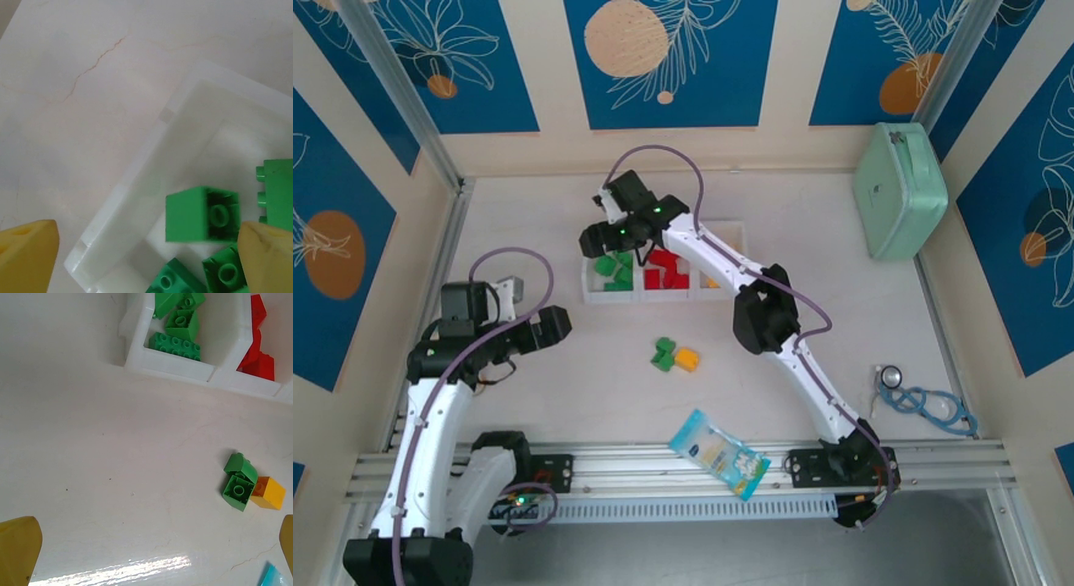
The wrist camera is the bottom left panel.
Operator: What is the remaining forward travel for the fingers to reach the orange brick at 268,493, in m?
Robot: 0.187m more.
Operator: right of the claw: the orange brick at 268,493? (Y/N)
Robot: Y.
